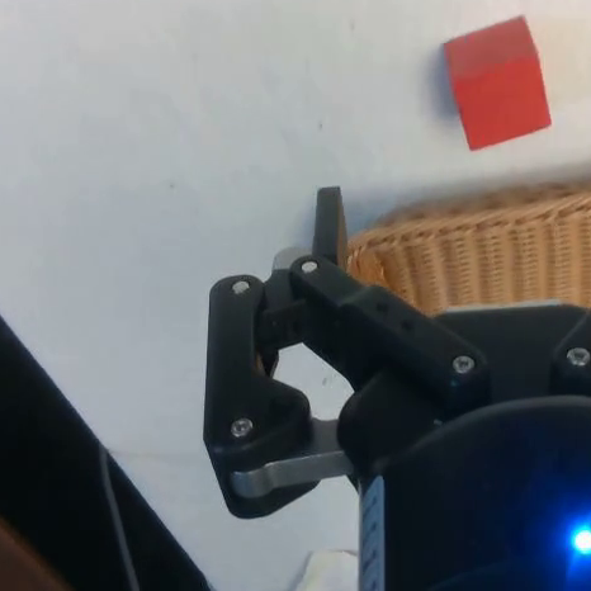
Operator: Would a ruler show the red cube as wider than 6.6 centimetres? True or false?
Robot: False
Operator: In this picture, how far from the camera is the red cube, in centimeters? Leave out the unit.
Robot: 42.8
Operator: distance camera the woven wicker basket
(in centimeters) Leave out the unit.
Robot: 55.3
